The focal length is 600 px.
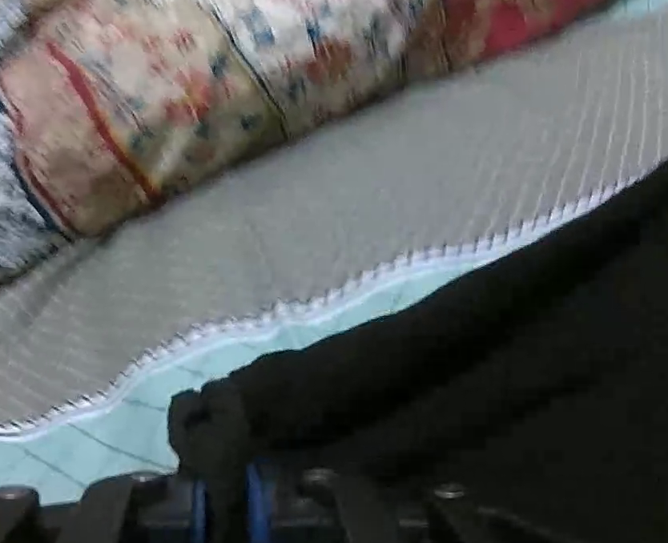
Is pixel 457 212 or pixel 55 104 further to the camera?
pixel 55 104

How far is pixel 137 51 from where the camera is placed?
0.424 m

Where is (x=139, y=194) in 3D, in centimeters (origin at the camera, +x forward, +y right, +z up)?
(42.3, -14.1, 5.8)

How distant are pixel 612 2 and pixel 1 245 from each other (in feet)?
2.033

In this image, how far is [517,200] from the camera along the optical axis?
32.8 centimetres

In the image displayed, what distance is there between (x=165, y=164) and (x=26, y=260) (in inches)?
4.99

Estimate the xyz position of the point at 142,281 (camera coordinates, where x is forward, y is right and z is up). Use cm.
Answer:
(36.5, -12.0, -0.6)

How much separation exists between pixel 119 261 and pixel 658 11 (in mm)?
556

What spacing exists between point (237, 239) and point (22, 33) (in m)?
0.434

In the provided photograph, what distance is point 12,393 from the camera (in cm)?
31.0

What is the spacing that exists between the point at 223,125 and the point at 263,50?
0.211 ft

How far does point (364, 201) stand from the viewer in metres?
0.367

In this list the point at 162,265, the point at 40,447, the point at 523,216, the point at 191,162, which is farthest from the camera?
the point at 191,162

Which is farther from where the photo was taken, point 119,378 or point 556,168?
point 556,168

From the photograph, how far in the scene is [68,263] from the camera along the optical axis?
402 mm

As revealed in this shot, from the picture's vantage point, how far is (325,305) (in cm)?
29.7

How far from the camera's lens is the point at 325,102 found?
0.456 meters

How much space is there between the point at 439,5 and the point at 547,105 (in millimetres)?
127

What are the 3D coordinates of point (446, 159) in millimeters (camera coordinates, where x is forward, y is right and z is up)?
(383, 75, 73)

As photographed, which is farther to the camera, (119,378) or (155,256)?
(155,256)

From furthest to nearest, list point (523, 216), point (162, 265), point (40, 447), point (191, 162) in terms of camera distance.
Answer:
point (191, 162), point (162, 265), point (523, 216), point (40, 447)

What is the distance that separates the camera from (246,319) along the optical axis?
30.4 centimetres

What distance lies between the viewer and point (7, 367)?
0.330 m
